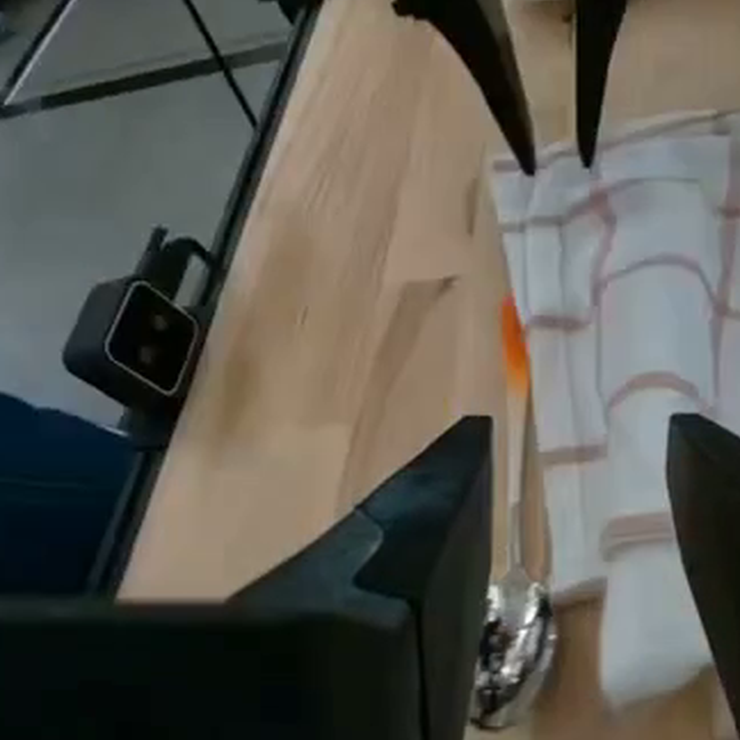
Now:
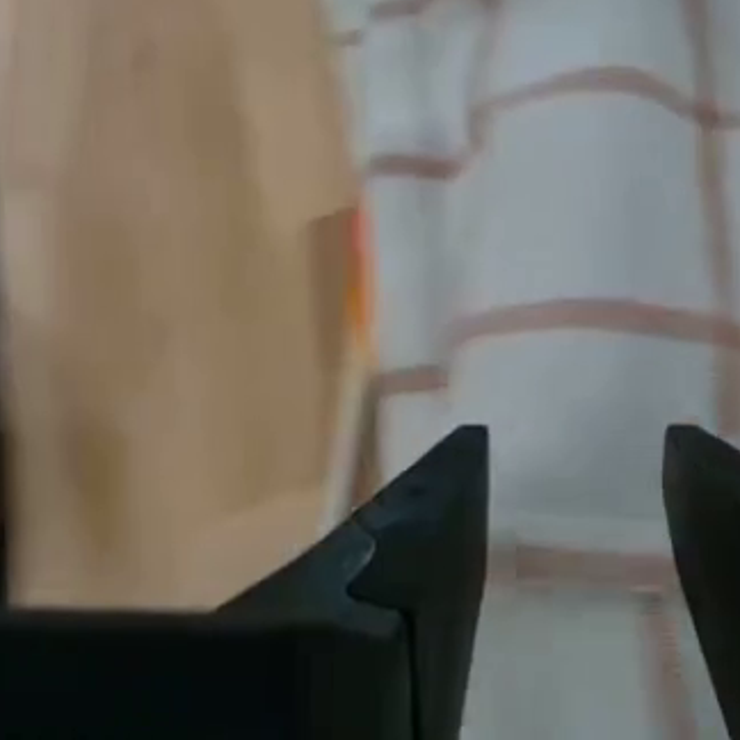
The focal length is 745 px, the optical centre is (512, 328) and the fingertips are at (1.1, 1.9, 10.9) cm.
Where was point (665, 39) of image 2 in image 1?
[709, 257]
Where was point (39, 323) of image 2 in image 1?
[242, 296]
